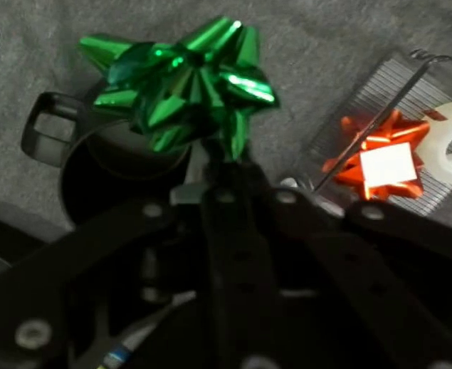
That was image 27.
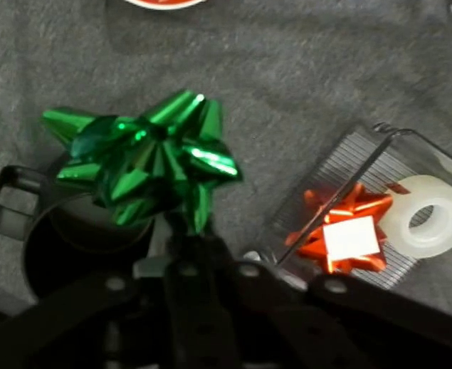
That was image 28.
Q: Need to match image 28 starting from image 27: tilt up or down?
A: up
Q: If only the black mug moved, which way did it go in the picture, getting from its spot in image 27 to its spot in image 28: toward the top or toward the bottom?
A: toward the bottom
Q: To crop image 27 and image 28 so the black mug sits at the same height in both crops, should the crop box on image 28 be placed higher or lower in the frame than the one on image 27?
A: lower
